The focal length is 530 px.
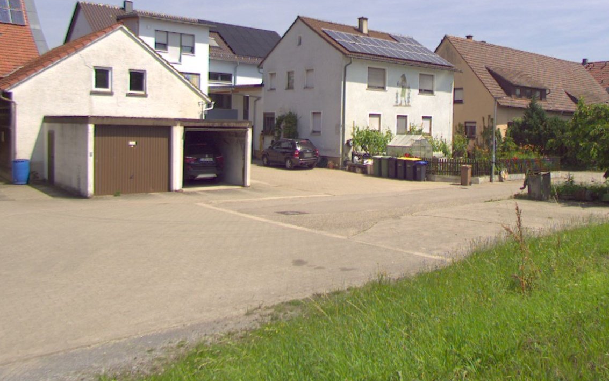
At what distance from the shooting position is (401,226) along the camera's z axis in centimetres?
1225

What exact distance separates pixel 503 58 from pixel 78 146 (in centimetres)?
3982

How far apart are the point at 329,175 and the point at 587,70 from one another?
1758 inches

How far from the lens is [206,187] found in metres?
20.2

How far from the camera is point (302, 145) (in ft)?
101

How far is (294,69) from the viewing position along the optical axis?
34.6 meters

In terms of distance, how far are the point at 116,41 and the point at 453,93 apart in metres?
23.6

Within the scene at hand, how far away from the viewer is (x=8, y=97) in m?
21.7

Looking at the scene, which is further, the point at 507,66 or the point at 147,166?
the point at 507,66

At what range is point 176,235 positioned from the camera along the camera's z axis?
11062mm

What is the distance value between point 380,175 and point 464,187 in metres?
5.22

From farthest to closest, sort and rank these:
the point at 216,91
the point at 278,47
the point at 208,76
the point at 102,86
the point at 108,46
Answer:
the point at 208,76, the point at 216,91, the point at 278,47, the point at 102,86, the point at 108,46

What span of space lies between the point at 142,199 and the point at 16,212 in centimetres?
364

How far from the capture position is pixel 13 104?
21.0 metres

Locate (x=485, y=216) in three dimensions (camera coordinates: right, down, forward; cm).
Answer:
(480, 65, 1399)

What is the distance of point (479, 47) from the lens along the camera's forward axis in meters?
45.7

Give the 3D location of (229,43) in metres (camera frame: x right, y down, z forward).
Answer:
(-5.78, -10.99, 41.24)

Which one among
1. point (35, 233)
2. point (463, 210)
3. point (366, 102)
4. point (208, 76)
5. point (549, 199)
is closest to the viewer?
point (35, 233)

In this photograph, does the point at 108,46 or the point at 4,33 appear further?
the point at 4,33

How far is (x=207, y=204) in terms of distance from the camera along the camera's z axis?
54.1 ft

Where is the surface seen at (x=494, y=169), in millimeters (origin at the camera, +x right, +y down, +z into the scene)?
(9477, -1001, 26026)

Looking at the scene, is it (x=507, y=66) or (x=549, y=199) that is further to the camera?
(x=507, y=66)

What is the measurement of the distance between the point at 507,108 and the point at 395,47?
12654 millimetres
